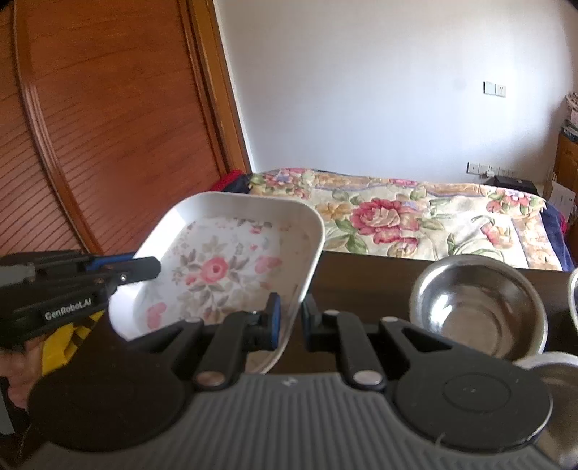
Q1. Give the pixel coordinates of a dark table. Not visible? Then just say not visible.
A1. 361,282

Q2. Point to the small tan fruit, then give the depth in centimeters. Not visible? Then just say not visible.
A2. not visible

